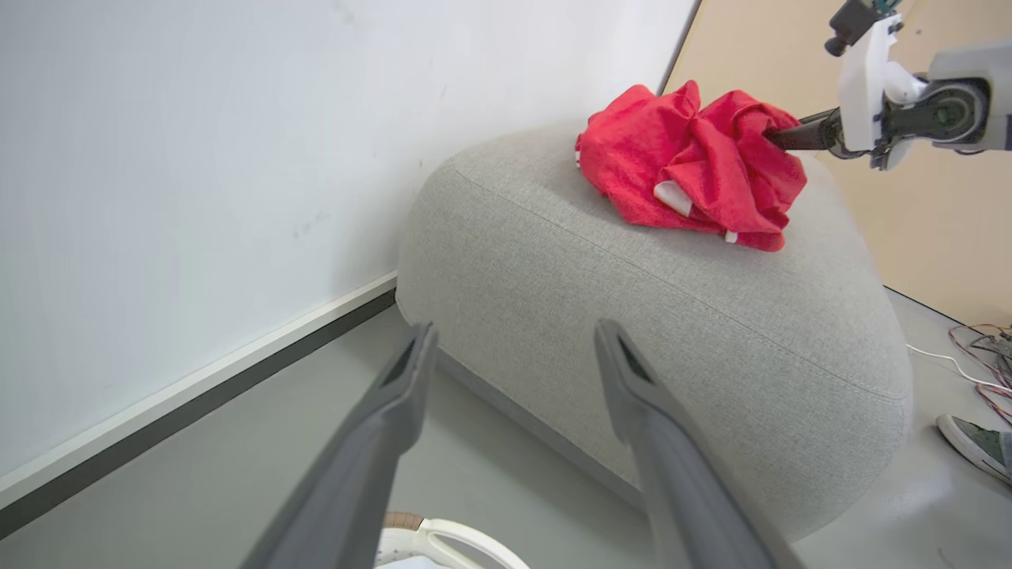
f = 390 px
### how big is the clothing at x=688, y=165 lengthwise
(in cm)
22.3 cm

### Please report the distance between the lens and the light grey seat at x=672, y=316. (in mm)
342 mm

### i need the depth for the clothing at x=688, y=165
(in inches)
14.1 in

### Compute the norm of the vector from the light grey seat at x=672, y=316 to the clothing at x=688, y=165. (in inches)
5.7 in

